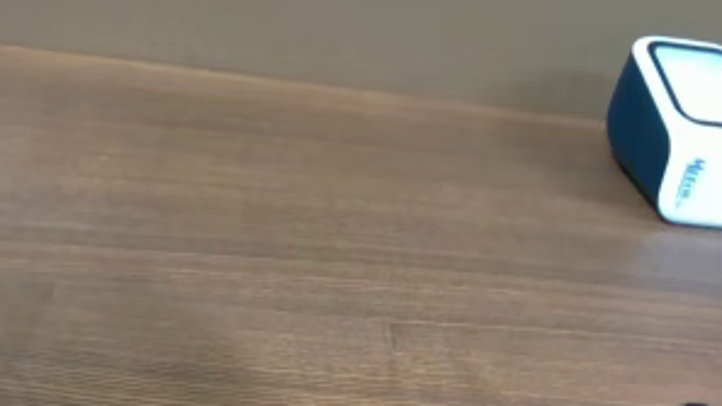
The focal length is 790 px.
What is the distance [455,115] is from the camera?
0.623 metres

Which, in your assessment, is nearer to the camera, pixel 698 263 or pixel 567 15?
pixel 698 263

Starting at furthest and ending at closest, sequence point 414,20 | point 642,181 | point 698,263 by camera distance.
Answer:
point 414,20 > point 642,181 > point 698,263

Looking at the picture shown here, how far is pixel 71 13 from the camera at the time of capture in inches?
22.95

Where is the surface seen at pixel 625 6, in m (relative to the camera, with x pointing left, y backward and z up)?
(-0.202, -0.620, 0.152)

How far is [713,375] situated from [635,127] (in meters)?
0.204

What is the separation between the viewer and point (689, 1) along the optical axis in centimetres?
62.2

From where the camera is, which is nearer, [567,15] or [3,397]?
[3,397]

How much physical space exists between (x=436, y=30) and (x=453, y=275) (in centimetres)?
24.9

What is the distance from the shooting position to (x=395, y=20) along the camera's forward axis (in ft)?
1.999

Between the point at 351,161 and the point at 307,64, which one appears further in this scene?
the point at 307,64

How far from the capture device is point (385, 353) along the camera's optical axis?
14.78 inches

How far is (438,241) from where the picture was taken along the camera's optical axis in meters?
0.466

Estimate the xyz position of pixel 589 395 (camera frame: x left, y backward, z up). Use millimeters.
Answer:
(-104, -379, -88)

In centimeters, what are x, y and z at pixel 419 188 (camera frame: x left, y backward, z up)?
(-3.6, -51.5, 1.0)

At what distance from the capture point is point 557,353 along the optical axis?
401mm

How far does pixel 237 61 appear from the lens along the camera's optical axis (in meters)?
0.617

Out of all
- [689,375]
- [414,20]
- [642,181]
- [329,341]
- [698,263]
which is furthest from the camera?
[414,20]

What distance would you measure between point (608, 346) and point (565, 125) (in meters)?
0.272

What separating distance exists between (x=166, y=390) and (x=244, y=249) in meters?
0.111

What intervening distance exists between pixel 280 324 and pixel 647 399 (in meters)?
0.175

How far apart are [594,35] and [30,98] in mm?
427

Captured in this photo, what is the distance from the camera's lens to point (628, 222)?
52.8cm
